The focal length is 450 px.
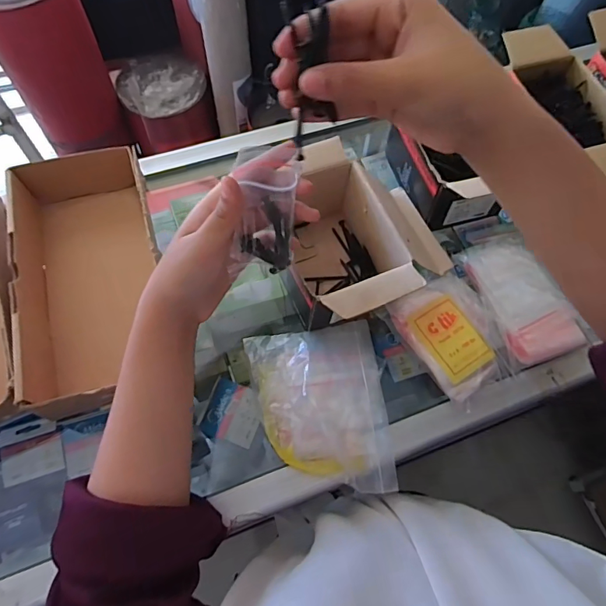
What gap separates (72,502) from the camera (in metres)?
0.29

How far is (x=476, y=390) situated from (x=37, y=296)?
15.87 inches

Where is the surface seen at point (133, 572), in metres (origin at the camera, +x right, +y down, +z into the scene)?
(-0.104, 0.166, 0.276)

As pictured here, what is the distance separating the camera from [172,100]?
4.277 feet

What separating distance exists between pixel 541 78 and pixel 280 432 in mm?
476

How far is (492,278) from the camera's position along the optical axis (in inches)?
17.05

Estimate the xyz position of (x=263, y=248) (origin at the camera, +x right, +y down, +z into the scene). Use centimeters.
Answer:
(-2.9, -4.0, 33.1)

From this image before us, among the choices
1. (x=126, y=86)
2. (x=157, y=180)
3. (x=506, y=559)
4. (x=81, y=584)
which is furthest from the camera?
(x=126, y=86)

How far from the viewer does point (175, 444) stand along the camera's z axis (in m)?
0.31

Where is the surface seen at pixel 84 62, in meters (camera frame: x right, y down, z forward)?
(-0.568, -0.626, 1.165)

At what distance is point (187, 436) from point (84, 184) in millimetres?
303

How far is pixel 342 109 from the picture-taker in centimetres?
26.4

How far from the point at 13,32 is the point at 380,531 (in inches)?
51.11

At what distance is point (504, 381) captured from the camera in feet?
1.33

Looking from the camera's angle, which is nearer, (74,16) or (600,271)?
(600,271)

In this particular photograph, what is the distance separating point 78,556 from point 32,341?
0.18 metres

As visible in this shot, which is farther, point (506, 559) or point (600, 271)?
point (600, 271)

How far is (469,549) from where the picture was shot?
0.852 feet

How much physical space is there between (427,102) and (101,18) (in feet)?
4.65

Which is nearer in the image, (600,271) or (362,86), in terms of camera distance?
(362,86)

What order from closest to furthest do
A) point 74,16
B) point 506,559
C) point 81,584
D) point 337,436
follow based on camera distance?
point 506,559
point 81,584
point 337,436
point 74,16

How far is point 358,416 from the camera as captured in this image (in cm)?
37.0

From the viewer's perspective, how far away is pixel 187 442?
325mm
